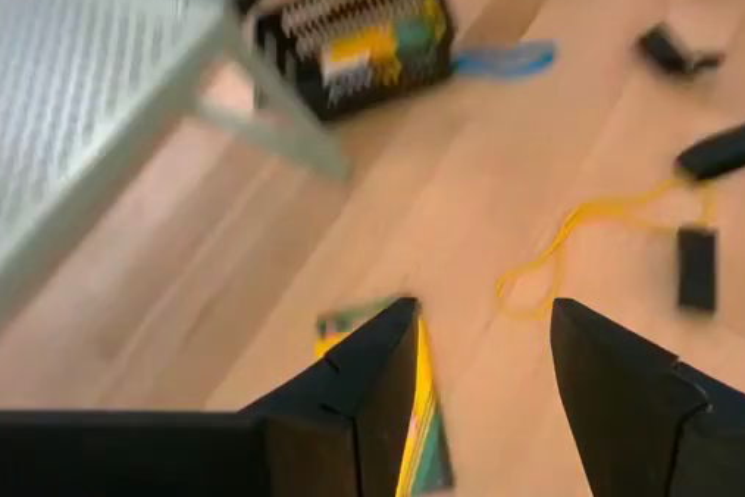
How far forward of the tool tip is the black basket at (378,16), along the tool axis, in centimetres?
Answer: About 35.1 cm, forward only.
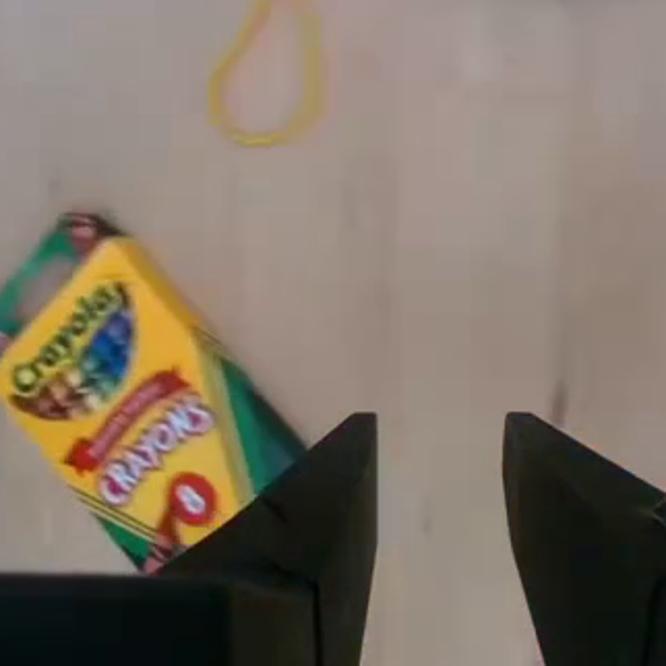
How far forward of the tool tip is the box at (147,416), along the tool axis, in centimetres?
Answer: About 9.2 cm, forward only.
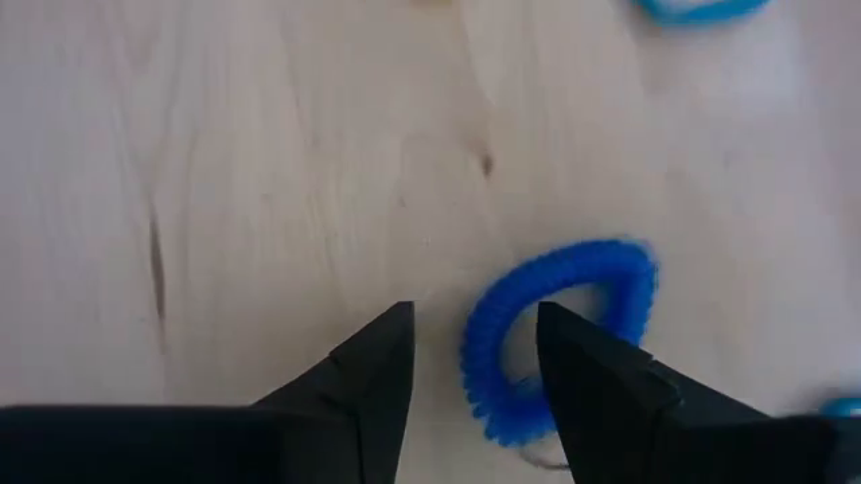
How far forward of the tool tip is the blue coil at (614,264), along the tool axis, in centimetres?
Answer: About 0.5 cm, forward only.
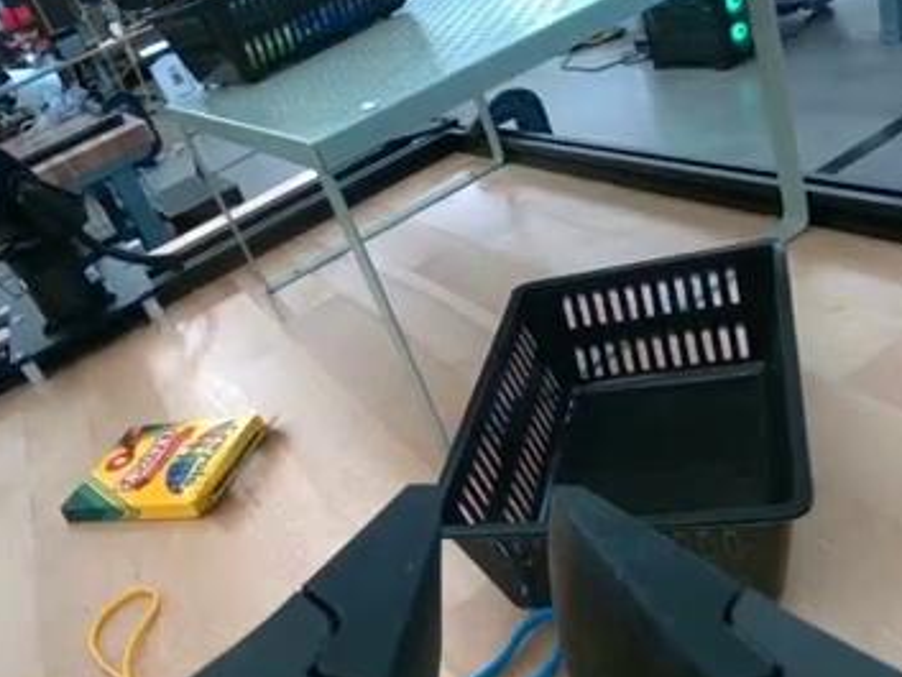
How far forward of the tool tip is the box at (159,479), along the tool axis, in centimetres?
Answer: About 29.6 cm, forward only.
